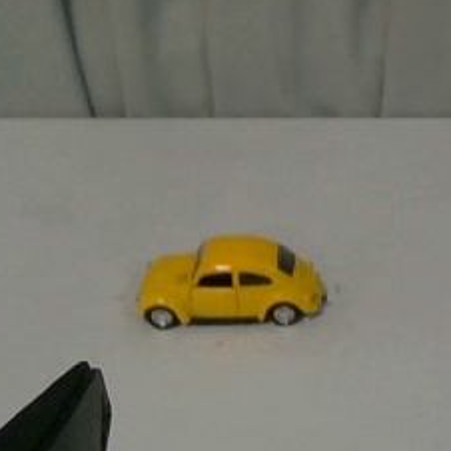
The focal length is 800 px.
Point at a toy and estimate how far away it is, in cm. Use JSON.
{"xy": [240, 276], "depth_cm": 45.8}
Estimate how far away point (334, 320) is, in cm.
50.3
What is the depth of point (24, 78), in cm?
65.0
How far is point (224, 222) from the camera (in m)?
0.596
